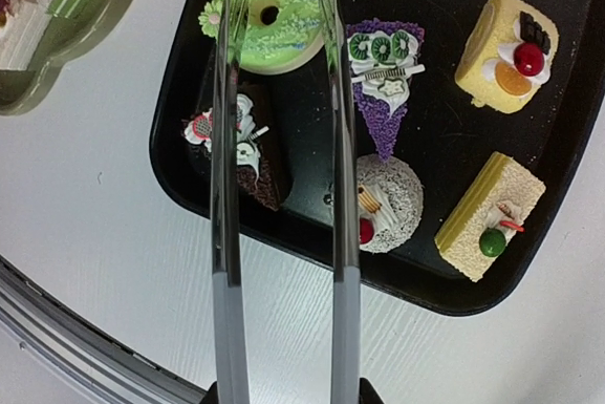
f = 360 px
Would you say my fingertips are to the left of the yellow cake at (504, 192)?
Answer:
Yes
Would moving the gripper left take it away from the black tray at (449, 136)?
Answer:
Yes
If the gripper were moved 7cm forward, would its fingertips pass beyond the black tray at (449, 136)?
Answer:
No
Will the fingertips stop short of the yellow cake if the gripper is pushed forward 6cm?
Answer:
Yes
